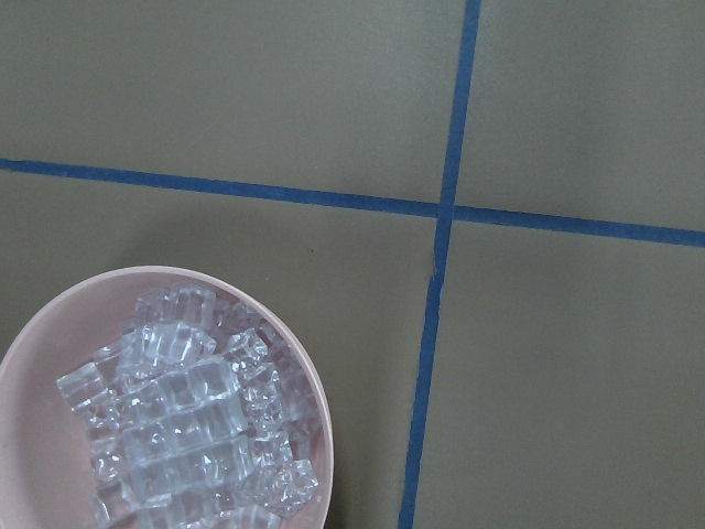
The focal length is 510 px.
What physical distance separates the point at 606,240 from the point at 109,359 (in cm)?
33.4

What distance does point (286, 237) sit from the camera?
0.365 meters

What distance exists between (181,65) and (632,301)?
0.360 meters

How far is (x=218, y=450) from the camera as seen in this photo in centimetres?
30.7

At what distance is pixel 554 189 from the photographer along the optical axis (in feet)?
1.115

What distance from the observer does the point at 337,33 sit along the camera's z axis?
0.365 metres

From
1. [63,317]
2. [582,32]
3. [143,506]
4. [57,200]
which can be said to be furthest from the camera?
[57,200]

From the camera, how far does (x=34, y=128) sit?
15.69 inches

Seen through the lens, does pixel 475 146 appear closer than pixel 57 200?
Yes

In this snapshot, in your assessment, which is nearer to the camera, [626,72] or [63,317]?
[63,317]

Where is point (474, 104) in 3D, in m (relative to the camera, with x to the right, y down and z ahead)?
(0.083, -0.109, 0.350)

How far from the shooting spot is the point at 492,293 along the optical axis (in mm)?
343

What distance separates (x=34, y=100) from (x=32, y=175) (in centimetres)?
5.9

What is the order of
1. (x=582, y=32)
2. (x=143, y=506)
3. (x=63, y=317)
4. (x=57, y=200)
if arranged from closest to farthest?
(x=63, y=317) → (x=143, y=506) → (x=582, y=32) → (x=57, y=200)

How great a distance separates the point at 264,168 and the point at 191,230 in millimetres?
72

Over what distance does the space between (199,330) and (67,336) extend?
8.2cm

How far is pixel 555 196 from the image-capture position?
13.37 inches

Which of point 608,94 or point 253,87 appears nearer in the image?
point 608,94

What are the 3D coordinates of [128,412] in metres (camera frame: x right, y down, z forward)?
(-0.143, 0.095, 0.324)

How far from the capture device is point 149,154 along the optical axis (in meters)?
0.383

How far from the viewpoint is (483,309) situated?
1.128 ft

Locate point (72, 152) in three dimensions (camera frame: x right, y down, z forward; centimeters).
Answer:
(-21.8, -8.5, 39.3)
